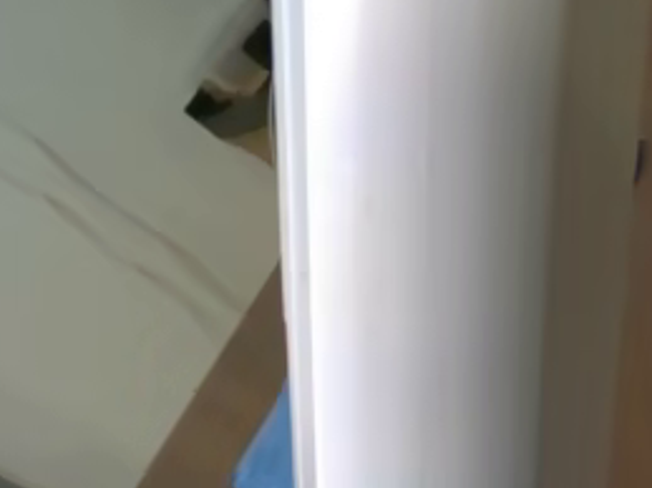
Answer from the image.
Q: how far is the surface at (179, 179) from the surface at (101, 179) in real life
Answer in m.
A: About 0.15 meters
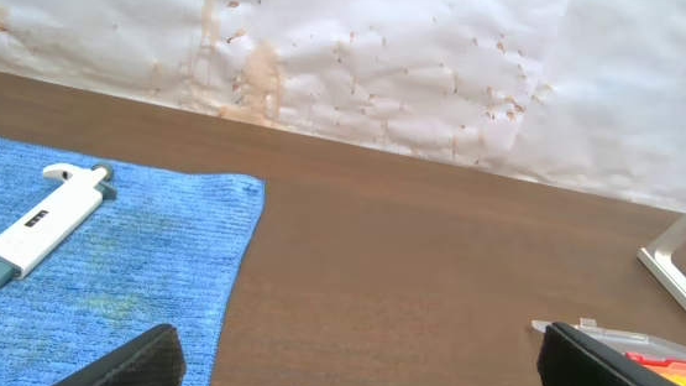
Q: how far is the surface at (328, 342) from the surface at (147, 323) in real life
Answer in m.
A: About 0.13 meters
